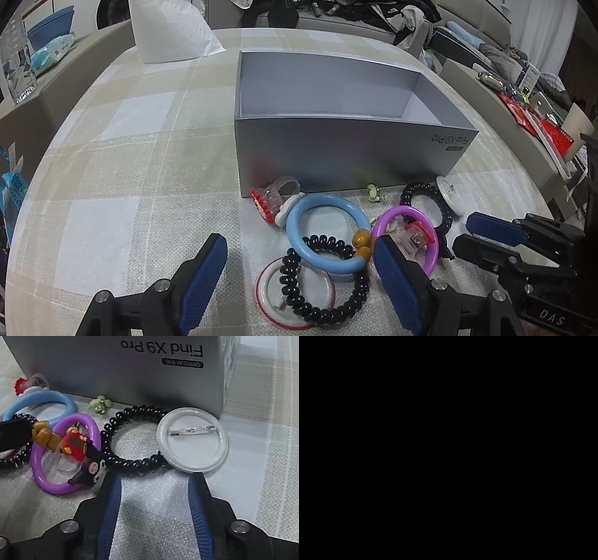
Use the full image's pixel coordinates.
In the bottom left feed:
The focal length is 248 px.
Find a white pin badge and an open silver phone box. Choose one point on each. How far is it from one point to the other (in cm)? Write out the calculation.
White pin badge: pixel (193, 446), depth ≈ 13.9 cm
Open silver phone box: pixel (129, 361), depth ≈ 14.5 cm
Difference across the image ≈ 6.2 cm
Depth difference = 14.5 - 13.9 = 0.6 cm
Distance = √(difference across the image² + depth difference²) = √(6.2² + 0.6²) = 6.2 cm
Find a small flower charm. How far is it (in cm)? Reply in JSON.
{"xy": [100, 404], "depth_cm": 17.7}
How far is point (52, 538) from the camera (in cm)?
6.9
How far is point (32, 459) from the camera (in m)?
0.15
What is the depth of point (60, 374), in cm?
18.6
